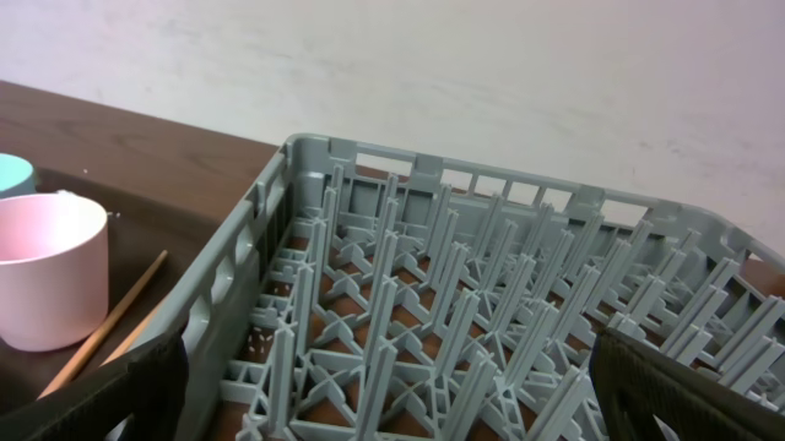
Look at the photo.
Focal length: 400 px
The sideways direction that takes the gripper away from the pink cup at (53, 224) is right.
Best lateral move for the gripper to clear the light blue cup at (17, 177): right.
